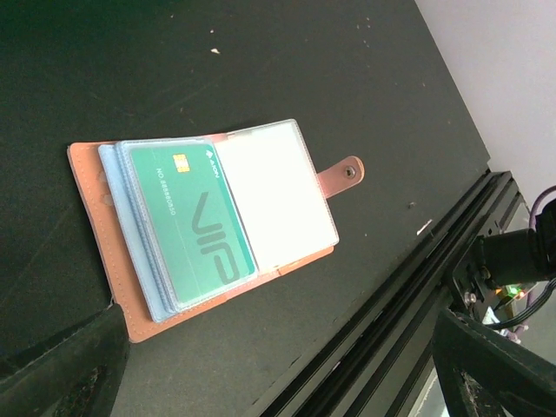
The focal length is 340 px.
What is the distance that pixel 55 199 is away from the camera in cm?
16.3

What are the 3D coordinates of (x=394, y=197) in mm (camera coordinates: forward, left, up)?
(358, -122, 15)

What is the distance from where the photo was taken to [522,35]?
0.57 m

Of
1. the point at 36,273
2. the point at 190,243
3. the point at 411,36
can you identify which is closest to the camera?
the point at 36,273

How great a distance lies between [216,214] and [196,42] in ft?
0.45

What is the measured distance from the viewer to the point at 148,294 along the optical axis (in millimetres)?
167

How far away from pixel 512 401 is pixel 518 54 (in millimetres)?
705

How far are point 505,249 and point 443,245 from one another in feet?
0.23

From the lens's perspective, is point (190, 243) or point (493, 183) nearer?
point (190, 243)

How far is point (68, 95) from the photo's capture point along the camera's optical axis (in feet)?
0.59

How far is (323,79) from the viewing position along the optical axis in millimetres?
339

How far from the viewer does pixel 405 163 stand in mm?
393

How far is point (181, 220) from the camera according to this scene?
186 mm

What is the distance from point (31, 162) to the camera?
0.529 feet

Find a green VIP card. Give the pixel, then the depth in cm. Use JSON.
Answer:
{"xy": [187, 221], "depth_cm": 18.8}

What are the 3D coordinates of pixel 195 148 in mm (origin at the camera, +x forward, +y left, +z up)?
(207, 50, 38)

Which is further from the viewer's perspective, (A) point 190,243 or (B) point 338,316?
(B) point 338,316

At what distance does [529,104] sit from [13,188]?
0.74 m
